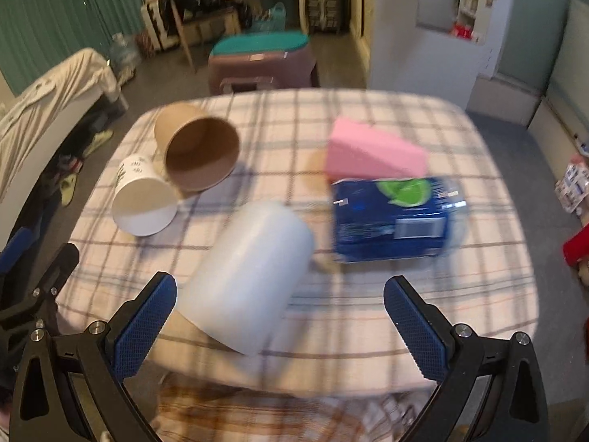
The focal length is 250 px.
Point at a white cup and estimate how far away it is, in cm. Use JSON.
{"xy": [247, 282], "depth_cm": 14.7}
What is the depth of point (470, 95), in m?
1.004
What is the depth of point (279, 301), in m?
0.155
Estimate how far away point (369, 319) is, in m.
0.178
